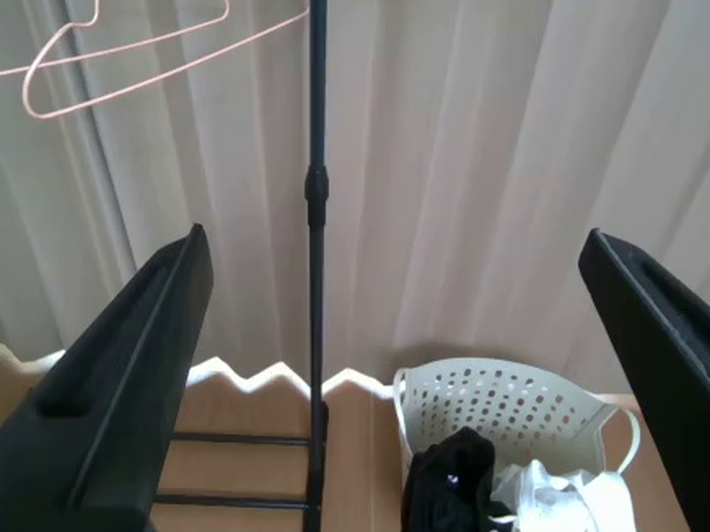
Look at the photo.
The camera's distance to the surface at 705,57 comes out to 880mm.
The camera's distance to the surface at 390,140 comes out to 1005mm.
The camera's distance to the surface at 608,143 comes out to 991mm.
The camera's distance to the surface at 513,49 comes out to 879mm.
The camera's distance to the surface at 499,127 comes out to 972mm.
